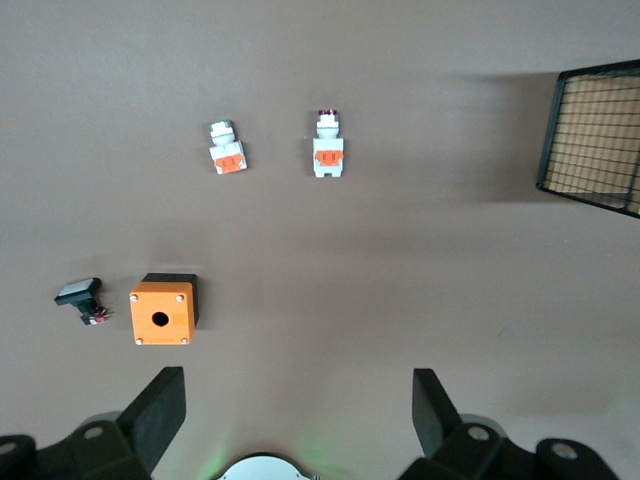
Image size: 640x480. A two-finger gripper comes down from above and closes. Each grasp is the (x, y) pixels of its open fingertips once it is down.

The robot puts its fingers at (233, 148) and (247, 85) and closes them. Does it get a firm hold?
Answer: No

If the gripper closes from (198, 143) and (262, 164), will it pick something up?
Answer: Yes

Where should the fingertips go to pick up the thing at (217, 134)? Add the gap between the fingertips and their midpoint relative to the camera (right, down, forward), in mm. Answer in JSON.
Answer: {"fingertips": [[205, 152], [249, 141]], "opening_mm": 58, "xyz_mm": [-122, -125, 495]}

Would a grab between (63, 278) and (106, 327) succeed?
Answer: Yes

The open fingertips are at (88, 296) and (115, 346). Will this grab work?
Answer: No

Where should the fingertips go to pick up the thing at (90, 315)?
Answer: [[72, 274], [98, 329]]

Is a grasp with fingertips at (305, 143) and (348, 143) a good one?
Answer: Yes

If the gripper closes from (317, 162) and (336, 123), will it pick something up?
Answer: No

